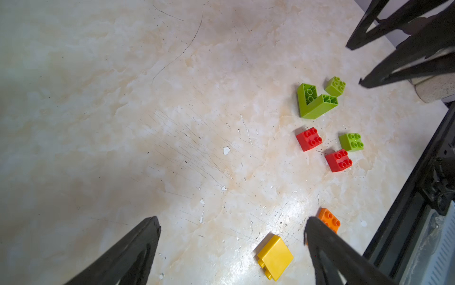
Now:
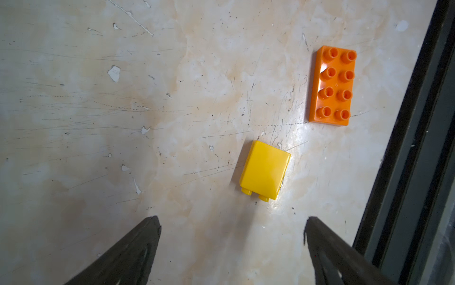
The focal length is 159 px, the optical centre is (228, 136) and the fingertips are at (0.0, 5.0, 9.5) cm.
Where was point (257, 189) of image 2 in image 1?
[268, 266]
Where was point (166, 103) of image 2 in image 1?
[242, 182]
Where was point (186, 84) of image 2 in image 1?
[255, 180]
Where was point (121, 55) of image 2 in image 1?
[234, 144]
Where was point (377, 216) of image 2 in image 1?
out of view
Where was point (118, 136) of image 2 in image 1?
[209, 182]
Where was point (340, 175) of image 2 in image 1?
out of view
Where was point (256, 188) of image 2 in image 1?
[268, 266]
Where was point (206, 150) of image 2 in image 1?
[248, 222]
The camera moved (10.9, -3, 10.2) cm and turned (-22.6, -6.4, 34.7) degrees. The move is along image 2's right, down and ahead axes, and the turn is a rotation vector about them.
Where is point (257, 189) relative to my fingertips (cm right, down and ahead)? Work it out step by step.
Match in image 1: (268, 266)
Lens distortion: small
Corrected for the turn = (268, 266) rotated by (22.6, 6.4, -34.7) degrees = (321, 148)
Shift in x = 321 - 257 = 64 px
Pixels from centre = 321 - 228 = 93 px
Depth = (focal length * move right - pixels from centre * move ahead) / shift = (159 * 10.9 - 93 * 10.2) / 64 = (1733.1 - 948.6) / 64 = 784.5 / 64 = 12.3 cm
Right of the camera ≈ 2.2 cm
Down from the camera ≈ 3.8 cm
Offset = (right, down, depth) - fingertips = (2.2, 3.8, 12.3) - (0.0, 5.0, 9.5) = (2.2, -1.2, 2.8) cm
Between the fingers? no
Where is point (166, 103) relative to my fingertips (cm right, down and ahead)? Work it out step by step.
Match in image 1: (242, 182)
Lens distortion: small
Corrected for the turn = (242, 182) rotated by (22.6, 6.4, -34.7) degrees = (264, 100)
Shift in x = 264 - 166 = 98 px
Pixels from centre = 264 - 228 = 36 px
Depth = (focal length * move right - pixels from centre * move ahead) / shift = (159 * 10.9 - 36 * 10.2) / 98 = (1733.1 - 367.2) / 98 = 1365.9 / 98 = 13.9 cm
Right of the camera ≈ -5.4 cm
Down from the camera ≈ -2.7 cm
Offset = (right, down, depth) - fingertips = (-5.4, -2.7, 13.9) - (0.0, 5.0, 9.5) = (-5.4, -7.7, 4.4) cm
Between the fingers? no
